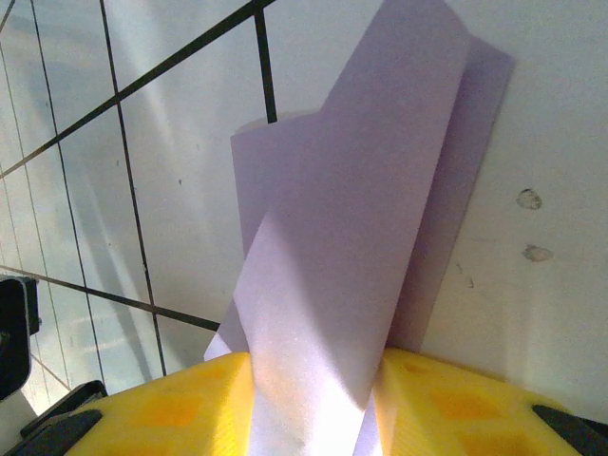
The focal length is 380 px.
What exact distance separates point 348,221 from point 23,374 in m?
0.136

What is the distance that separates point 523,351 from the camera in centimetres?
7.1

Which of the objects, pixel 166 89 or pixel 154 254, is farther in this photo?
pixel 154 254

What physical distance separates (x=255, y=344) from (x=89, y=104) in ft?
0.541

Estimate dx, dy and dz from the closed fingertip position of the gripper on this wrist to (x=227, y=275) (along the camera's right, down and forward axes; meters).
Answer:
(-0.029, -0.019, 0.041)

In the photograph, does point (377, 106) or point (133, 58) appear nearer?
point (377, 106)

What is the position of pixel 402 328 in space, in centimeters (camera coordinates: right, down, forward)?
(2.3, 2.3, 8.8)

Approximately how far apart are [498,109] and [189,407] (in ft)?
0.252

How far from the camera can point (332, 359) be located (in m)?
0.092

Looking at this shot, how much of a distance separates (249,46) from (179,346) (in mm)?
129

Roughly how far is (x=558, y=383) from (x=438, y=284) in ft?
0.089

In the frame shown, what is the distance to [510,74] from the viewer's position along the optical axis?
0.213ft

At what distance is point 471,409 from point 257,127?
0.088 m

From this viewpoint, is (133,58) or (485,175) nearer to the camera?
(485,175)

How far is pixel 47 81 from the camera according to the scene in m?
0.236

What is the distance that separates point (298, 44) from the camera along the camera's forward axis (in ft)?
0.312

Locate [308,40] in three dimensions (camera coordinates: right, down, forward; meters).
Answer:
(0.001, -0.048, 0.093)

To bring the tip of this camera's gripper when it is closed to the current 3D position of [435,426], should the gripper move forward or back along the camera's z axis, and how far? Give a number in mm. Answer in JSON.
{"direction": "back", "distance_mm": 35}

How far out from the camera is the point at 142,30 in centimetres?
14.6

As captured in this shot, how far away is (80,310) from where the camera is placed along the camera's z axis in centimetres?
26.7

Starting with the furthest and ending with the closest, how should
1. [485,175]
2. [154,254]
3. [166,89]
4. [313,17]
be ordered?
[154,254] → [166,89] → [313,17] → [485,175]

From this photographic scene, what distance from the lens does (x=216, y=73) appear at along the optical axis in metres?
0.120

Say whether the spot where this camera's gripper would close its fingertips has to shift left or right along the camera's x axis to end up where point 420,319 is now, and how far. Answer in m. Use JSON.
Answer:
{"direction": "right", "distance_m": 0.024}

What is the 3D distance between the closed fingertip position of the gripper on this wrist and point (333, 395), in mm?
9

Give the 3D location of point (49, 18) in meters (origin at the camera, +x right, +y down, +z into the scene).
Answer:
(-0.145, -0.122, 0.213)

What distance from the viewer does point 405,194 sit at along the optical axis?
0.078 metres

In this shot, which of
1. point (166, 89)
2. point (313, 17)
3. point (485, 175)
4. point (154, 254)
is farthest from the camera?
point (154, 254)
